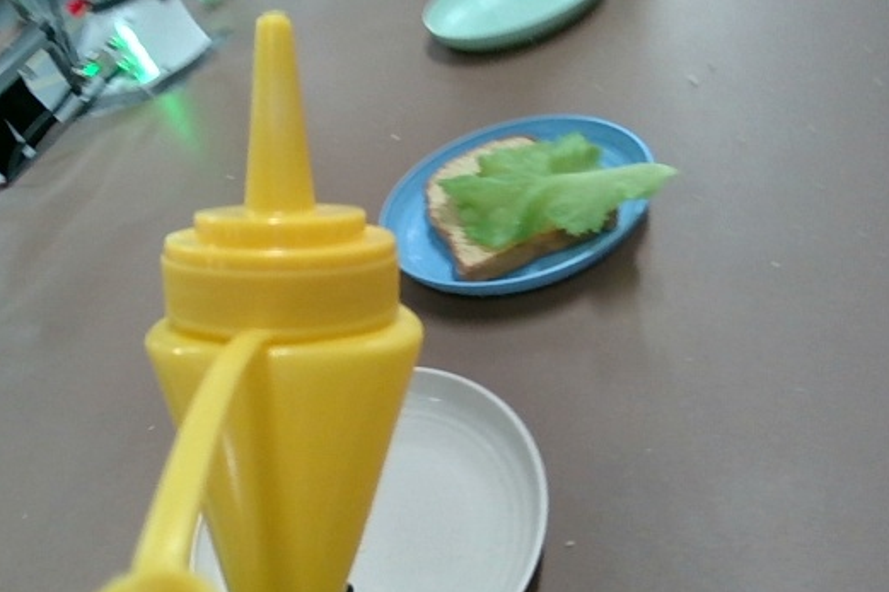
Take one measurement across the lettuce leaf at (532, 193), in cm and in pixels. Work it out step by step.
Real size ≈ 14.0 cm
Endpoints: (455, 211), (660, 165)
Size in pixels = sqrt((660 - 455)^2 + (211 - 165)^2) = 210 px
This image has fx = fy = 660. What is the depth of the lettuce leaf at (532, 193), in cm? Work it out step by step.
Distance from the camera = focal length * real size / size in pixels = 660 * 14.0 / 210 = 44.0 cm
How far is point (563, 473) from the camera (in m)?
0.350
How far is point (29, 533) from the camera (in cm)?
46.4
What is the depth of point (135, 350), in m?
0.564
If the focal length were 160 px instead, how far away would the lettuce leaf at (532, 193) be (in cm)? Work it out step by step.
Distance from the camera = focal length * real size / size in pixels = 160 * 14.0 / 210 = 10.7 cm
